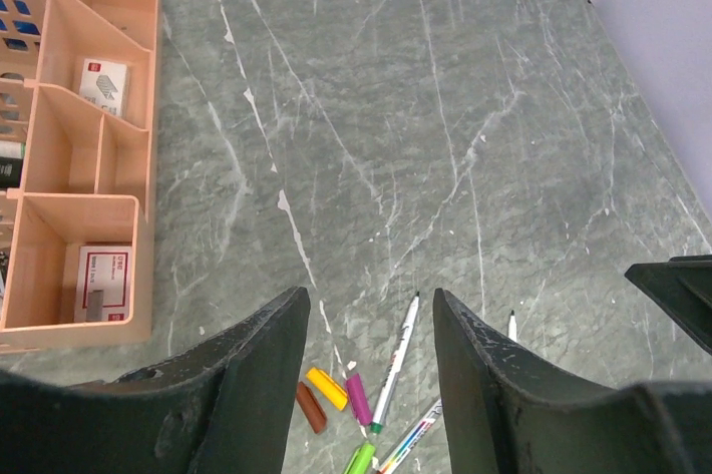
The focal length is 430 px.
How far must I translate sideways so my jaws align with the peach file organizer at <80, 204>? Roughly is fine. Reply in plain English.
Relative to the jaws, the side-to-side position of the peach file organizer is 19 centimetres to the left.

The pen at <396, 361>, relative to the gripper: left side or right side? Reply in plain English.
With respect to the fingers, the pen at <396, 361> is located on the right.

How far does the hand need to go straight ahead to be even with the pen at <396, 361>? Roughly is fine. Reply in plain English.
The gripper's remaining advance to be level with the pen at <396, 361> is 8 centimetres.

